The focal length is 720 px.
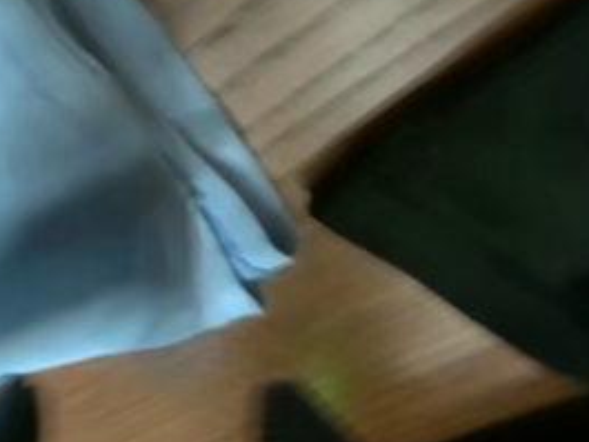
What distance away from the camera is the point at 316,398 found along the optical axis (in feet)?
0.79

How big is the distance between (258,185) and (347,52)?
0.04m

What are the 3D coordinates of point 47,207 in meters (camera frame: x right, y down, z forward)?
(-0.060, -0.003, 0.169)

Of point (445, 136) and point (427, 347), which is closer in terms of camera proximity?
point (445, 136)

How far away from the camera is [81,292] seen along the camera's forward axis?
181mm

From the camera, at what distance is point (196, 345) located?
21.5cm

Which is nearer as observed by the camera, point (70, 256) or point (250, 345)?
point (70, 256)

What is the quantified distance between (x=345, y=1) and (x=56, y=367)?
0.14 meters

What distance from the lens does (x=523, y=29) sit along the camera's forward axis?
0.519ft

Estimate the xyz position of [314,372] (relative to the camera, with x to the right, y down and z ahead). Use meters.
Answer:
(0.005, 0.046, 0.232)

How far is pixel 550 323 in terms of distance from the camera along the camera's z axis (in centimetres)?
21.4

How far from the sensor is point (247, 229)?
18.1 centimetres

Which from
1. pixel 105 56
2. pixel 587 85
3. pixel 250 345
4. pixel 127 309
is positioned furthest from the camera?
pixel 250 345

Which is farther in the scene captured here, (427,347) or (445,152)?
(427,347)

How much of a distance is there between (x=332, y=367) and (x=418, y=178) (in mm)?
80

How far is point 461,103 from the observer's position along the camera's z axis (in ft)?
0.54

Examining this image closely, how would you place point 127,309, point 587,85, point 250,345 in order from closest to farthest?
point 587,85, point 127,309, point 250,345

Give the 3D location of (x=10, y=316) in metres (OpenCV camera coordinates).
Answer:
(-0.074, 0.026, 0.182)

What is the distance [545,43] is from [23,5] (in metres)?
0.11

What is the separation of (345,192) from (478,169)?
0.099ft

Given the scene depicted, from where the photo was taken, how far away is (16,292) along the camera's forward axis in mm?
180

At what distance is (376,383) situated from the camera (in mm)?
239

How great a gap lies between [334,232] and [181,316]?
4.7 cm
